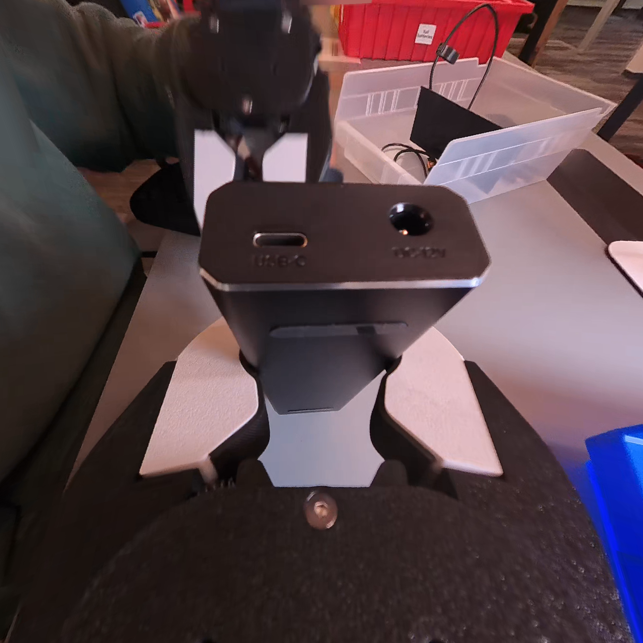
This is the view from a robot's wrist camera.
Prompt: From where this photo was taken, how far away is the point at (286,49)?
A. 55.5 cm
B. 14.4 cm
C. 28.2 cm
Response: B

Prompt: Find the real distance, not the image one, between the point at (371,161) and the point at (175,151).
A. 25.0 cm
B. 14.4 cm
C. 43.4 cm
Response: A

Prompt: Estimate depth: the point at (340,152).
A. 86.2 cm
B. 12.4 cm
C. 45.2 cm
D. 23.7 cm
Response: C

